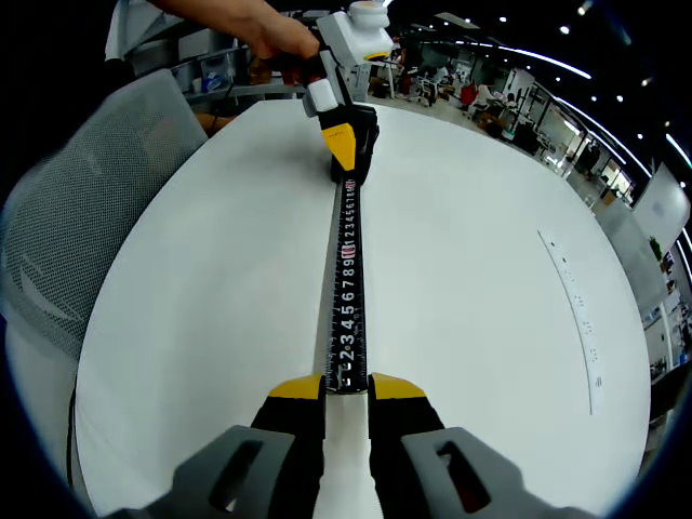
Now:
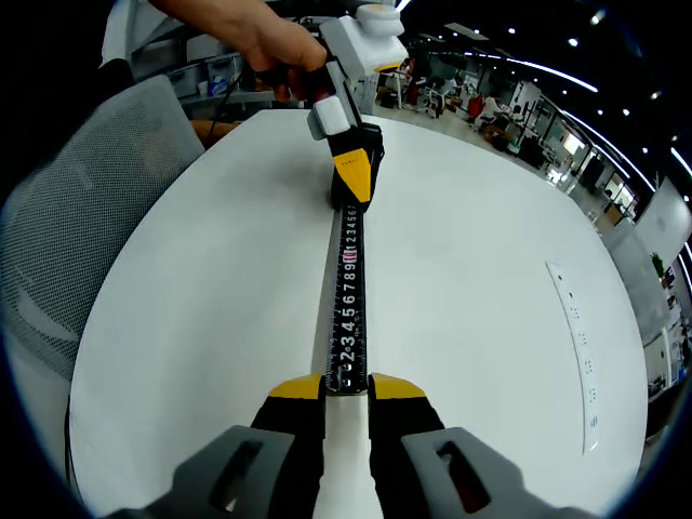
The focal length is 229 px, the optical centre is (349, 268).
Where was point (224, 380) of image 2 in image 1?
[240, 337]
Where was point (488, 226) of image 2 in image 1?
[481, 199]
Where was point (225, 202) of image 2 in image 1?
[233, 182]
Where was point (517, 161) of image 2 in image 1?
[512, 146]
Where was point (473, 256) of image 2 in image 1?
[467, 224]
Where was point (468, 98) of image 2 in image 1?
[461, 86]
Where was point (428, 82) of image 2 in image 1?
[420, 72]
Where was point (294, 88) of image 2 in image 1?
[298, 75]
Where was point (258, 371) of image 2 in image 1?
[274, 325]
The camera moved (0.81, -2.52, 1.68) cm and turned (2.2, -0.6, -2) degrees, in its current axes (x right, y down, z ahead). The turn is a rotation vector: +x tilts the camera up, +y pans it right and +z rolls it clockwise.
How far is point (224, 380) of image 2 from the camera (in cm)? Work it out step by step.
In image 1: (240, 337)
Lens distortion: too large to triangulate
Depth by eye ≈ 12.7 cm
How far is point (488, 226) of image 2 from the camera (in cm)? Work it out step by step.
In image 1: (481, 199)
Lens distortion: too large to triangulate
Depth by eye ≈ 27.6 cm
